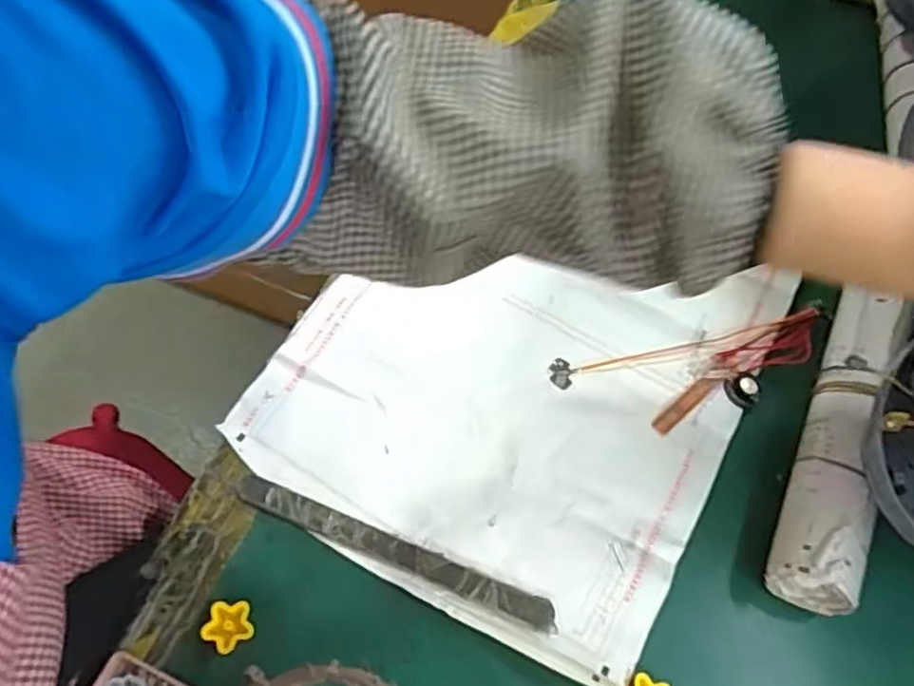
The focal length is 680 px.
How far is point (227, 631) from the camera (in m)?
0.374
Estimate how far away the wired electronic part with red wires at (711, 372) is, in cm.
47.4
